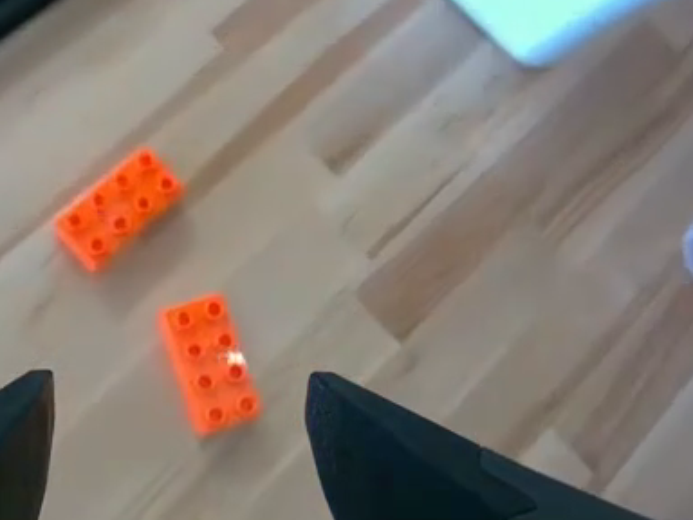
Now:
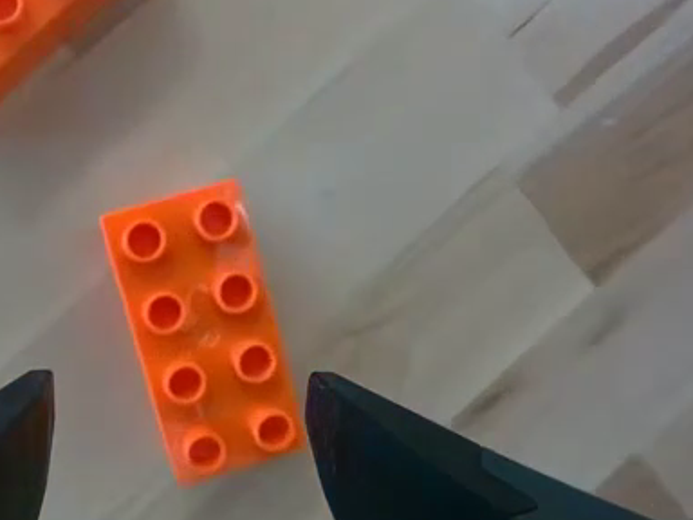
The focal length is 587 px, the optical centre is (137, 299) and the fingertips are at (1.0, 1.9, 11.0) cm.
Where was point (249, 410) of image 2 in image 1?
[234, 395]
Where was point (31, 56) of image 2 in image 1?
[128, 244]
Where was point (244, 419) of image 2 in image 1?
[232, 399]
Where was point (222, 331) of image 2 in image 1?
[220, 359]
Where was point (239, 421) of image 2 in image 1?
[230, 400]
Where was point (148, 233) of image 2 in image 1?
[184, 317]
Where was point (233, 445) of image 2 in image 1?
[228, 411]
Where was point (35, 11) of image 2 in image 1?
[133, 226]
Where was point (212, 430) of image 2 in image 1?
[218, 404]
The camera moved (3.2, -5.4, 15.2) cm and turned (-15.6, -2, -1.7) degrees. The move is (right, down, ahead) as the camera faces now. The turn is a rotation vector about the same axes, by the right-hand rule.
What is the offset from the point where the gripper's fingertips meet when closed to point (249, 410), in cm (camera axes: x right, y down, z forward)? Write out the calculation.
In image 1: (234, 395)
Lens distortion: small
Without the rotation = (234, 395) rotated by (15.6, 2, 1.7) degrees = (254, 237)
Disparity in y = 237 - 410 = -173 px
Pixels from centre = 237 - 299 = -62 px
Depth = (focal length * move down - pixels from centre * move ahead) / disparity = (587 * (-5.4) - (-62) * 15.2) / (-173) = (-3169.8 - (-942.4)) / (-173) = -2227.4 / (-173) = 12.9 cm
Right of the camera = (x - centre x) * depth / focal length = (249 - 137) * 12.9 / 587 = 2.5 cm
Down from the camera = (y - centre y) * depth / focal length = (410 - 299) * 12.9 / 587 = 2.4 cm
From the fingertips = (right, down, depth) - fingertips = (2.5, 2.4, 12.9) - (1.0, 1.9, 11.0) = (1.5, 0.5, 1.9) cm
Between the fingers? no
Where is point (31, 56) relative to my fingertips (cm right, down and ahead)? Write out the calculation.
In image 1: (128, 244)
Lens distortion: small
Without the rotation = (128, 244) rotated by (15.6, 2, 1.7) degrees = (153, 74)
Disparity in x = 153 - 31 = 122 px
Pixels from centre = 153 - 137 = 16 px
Depth = (focal length * move right - pixels from centre * move ahead) / disparity = (587 * 3.2 - 16 * 15.2) / 122 = (1878.4 - 243.2) / 122 = 1635.2 / 122 = 13.4 cm
Right of the camera = (x - centre x) * depth / focal length = (31 - 137) * 13.4 / 587 = -2.4 cm
Down from the camera = (y - centre y) * depth / focal length = (56 - 299) * 13.4 / 587 = -5.5 cm
From the fingertips = (right, down, depth) - fingertips = (-2.4, -5.5, 13.4) - (1.0, 1.9, 11.0) = (-3.4, -7.4, 2.4) cm
Between the fingers? no
